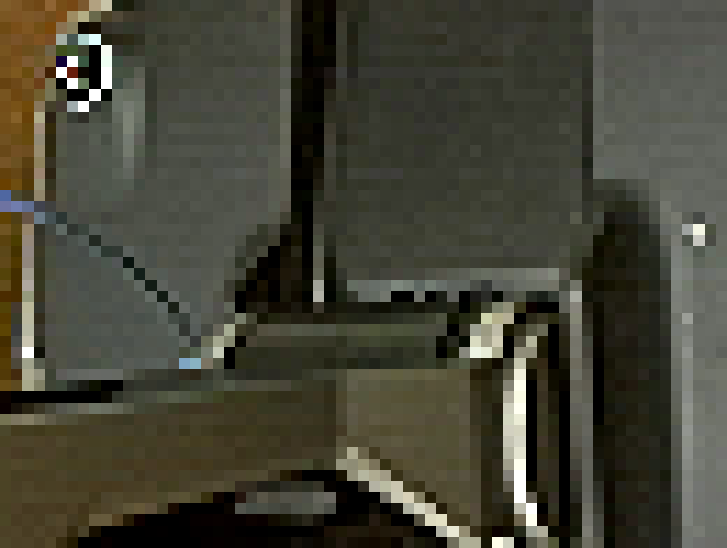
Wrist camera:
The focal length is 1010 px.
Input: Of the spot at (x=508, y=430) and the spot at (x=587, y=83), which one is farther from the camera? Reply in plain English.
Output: From the camera's viewpoint, the farther of the spot at (x=587, y=83) and the spot at (x=508, y=430) is the spot at (x=587, y=83).
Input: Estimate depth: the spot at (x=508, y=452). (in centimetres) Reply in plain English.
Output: The distance from the camera to the spot at (x=508, y=452) is 41.8 cm.
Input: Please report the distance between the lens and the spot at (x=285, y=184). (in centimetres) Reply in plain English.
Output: The camera is separated from the spot at (x=285, y=184) by 61.0 cm.
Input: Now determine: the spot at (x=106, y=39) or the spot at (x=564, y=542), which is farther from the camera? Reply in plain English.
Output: Of the spot at (x=106, y=39) and the spot at (x=564, y=542), the one sitting further away is the spot at (x=106, y=39).
